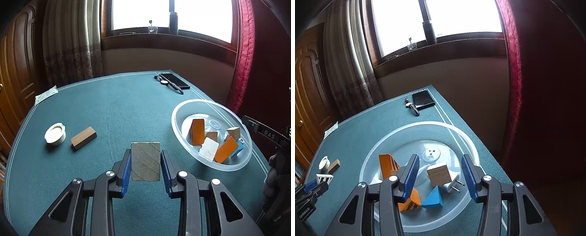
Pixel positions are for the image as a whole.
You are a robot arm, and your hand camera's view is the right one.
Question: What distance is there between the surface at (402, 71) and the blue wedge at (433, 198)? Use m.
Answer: 0.810 m

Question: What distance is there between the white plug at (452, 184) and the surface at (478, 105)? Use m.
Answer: 0.622 m

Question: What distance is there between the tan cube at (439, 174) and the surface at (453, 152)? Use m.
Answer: 0.075 m

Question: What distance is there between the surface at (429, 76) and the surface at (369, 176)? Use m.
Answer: 0.662 m

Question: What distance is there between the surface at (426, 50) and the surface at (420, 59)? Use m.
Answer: 0.075 m

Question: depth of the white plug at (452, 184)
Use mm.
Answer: 150 mm

